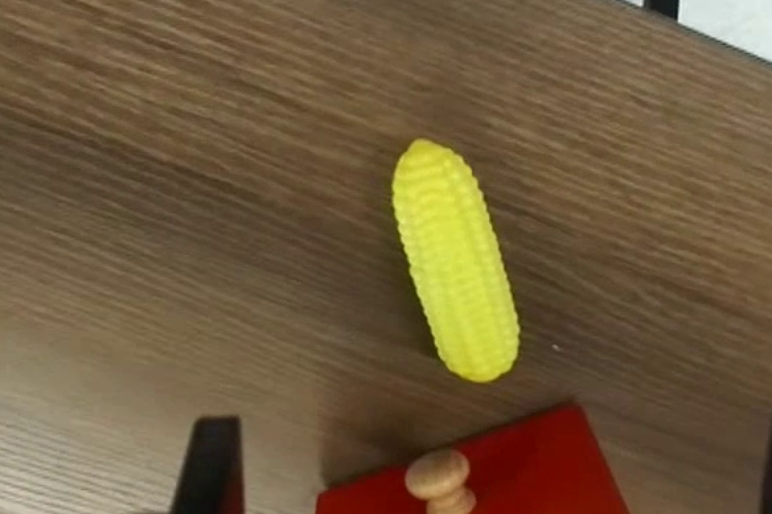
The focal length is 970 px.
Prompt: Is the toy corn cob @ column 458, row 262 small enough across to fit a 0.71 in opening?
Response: no

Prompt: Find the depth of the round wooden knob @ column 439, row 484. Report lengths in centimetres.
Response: Roughly 36.0 cm from the viewpoint.

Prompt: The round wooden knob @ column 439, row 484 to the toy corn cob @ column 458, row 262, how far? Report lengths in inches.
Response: roughly 3.4 in

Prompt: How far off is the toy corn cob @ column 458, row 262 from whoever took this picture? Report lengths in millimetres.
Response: Estimated at 328 mm.

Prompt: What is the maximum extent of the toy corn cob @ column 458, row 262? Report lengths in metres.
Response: Estimated 0.089 m.

